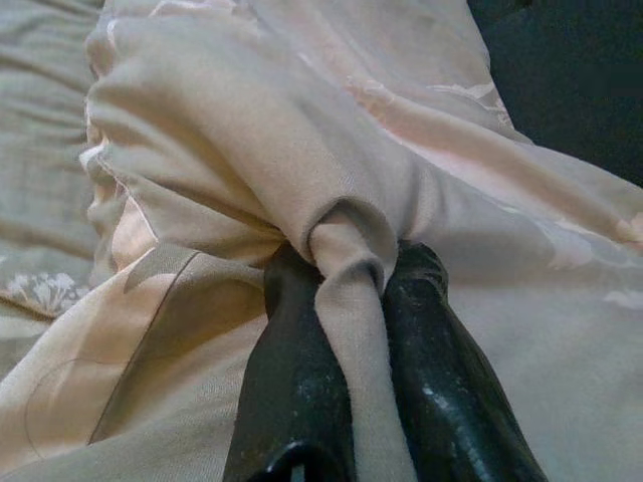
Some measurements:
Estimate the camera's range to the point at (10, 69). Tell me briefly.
The point at (10, 69) lies at roughly 30.7 centimetres from the camera.
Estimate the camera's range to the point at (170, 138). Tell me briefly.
The point at (170, 138) lies at roughly 11.3 centimetres from the camera.
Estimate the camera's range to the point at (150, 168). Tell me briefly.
The point at (150, 168) lies at roughly 11.5 centimetres from the camera.
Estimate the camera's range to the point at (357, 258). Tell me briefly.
The point at (357, 258) lies at roughly 6.5 centimetres from the camera.
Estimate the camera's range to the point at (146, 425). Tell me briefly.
The point at (146, 425) lies at roughly 8.1 centimetres from the camera.
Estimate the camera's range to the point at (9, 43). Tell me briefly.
The point at (9, 43) lies at roughly 31.4 centimetres from the camera.
